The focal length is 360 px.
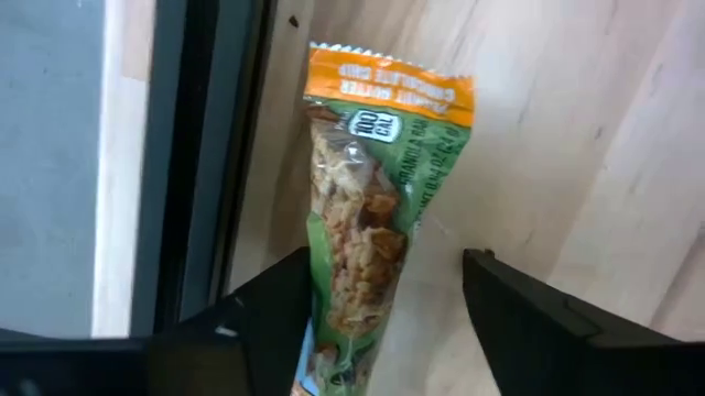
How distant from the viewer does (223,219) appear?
0.304ft

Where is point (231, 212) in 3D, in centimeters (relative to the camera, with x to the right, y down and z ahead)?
(-3.3, 0.3, 9.4)

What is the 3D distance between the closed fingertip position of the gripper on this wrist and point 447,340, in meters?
0.030

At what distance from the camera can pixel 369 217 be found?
0.235 ft

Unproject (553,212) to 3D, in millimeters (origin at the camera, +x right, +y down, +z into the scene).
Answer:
(54, 3, 96)

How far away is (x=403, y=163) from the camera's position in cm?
7.1

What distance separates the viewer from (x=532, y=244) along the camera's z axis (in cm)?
10.0

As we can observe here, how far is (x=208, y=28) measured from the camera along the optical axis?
72mm

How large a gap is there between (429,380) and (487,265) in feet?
0.160

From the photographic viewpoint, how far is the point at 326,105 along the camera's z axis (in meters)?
0.069

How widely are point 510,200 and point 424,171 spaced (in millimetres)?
37

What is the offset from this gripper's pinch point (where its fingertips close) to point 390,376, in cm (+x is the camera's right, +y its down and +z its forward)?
(0.1, 3.7, 0.5)

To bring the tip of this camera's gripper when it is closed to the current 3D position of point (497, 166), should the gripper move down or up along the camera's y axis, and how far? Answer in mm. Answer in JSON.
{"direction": "up", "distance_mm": 28}

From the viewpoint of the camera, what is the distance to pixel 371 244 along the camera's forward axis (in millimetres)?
73

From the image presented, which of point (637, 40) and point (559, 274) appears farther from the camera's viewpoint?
point (559, 274)

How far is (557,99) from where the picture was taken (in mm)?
87

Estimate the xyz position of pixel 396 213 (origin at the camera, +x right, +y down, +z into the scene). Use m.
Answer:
(0.008, 0.003, 0.073)

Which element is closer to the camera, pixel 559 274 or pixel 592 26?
pixel 592 26

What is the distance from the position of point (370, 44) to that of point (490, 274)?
0.202ft

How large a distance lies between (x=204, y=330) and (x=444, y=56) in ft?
0.250

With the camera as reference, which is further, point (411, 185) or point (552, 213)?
point (552, 213)

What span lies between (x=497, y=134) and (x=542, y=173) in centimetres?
1.7

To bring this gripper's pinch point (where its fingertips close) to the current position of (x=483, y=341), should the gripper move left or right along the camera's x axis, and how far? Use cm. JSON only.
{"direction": "right", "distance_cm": 2.3}

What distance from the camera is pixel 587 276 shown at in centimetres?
10.3

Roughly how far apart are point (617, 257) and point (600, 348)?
0.061 m
